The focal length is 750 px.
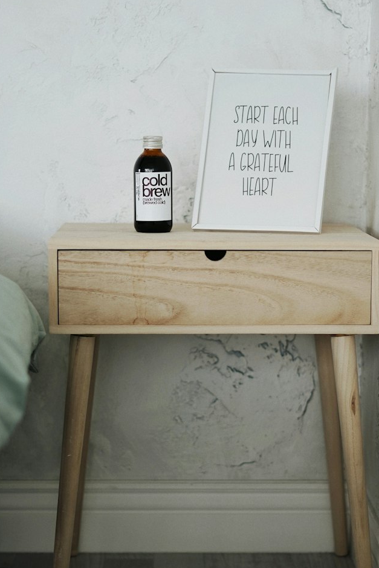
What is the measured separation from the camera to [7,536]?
5.33 feet

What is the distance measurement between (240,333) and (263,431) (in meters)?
0.27

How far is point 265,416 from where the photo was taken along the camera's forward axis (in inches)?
64.1

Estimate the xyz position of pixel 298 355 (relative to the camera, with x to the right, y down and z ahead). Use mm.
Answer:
(238, 154, 1614)

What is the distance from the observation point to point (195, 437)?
1631mm

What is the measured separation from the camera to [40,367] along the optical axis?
5.31 feet

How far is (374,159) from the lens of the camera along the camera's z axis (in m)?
1.51

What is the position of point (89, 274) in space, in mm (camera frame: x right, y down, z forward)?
(-170, -15, 1279)

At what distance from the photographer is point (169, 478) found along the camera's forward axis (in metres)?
1.64

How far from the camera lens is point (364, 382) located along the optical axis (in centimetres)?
160

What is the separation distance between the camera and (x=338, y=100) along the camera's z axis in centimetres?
156

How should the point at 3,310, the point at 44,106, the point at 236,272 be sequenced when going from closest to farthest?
the point at 3,310
the point at 236,272
the point at 44,106

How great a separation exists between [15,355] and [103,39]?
0.82 m

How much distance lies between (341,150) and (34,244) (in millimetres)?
671

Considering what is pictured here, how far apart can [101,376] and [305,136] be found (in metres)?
0.66

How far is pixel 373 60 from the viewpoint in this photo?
4.93ft

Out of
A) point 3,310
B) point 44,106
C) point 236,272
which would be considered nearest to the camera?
point 3,310

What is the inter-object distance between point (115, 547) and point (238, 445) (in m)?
0.35

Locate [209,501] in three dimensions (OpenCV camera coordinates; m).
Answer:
(0.04, 0.48, 1.62)

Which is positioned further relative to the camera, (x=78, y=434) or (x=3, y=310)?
(x=78, y=434)

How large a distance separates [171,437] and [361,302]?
0.57m

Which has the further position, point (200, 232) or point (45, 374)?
point (45, 374)
